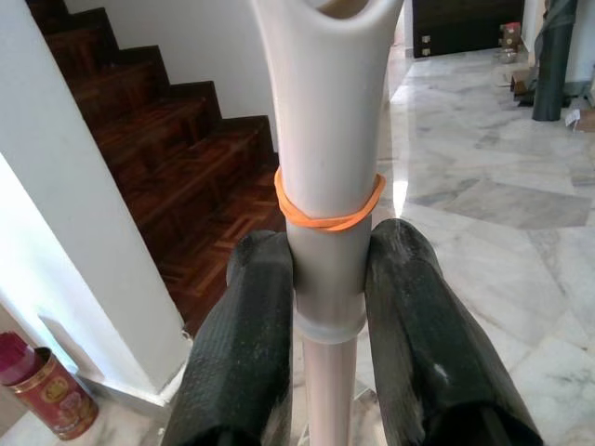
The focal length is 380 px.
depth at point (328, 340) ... 10.8 centimetres
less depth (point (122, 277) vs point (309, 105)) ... point (309, 105)
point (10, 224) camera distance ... 73.9 centimetres
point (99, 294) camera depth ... 77.9 centimetres
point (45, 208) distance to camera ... 68.1 centimetres
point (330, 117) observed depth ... 6.6 centimetres
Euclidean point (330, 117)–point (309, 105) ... 0.4 centimetres
